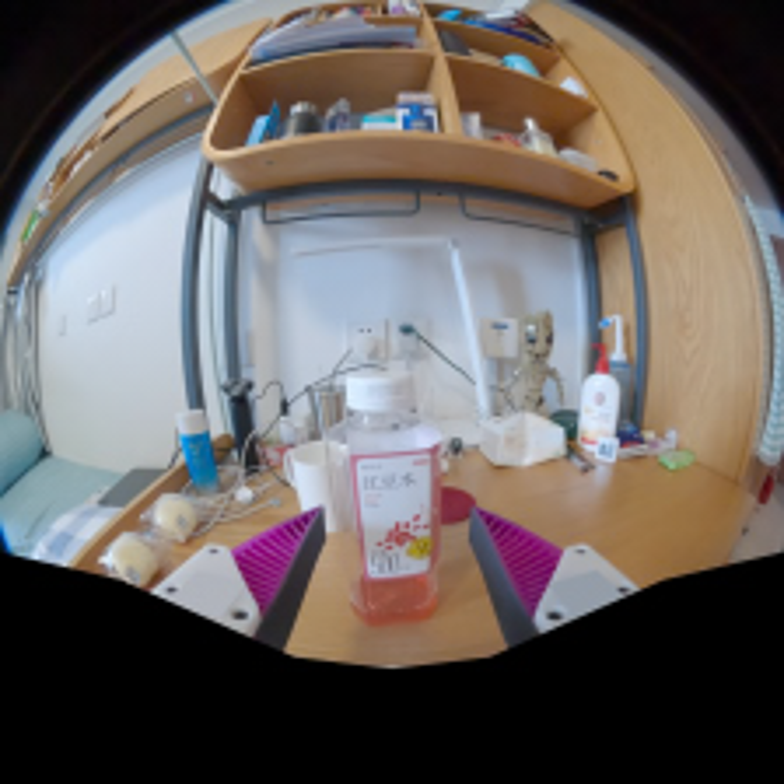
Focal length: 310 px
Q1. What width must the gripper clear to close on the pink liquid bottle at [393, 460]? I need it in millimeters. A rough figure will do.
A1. 50

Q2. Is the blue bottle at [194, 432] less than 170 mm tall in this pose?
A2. Yes

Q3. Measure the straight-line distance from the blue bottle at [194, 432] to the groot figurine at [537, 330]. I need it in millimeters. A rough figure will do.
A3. 570

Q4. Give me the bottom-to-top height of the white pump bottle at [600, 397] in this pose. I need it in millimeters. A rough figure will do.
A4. 157

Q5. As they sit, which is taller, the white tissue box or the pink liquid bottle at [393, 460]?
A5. pink liquid bottle

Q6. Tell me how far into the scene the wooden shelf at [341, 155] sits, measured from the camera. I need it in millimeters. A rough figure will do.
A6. 364

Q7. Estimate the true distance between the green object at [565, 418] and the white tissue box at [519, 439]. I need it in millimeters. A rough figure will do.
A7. 204

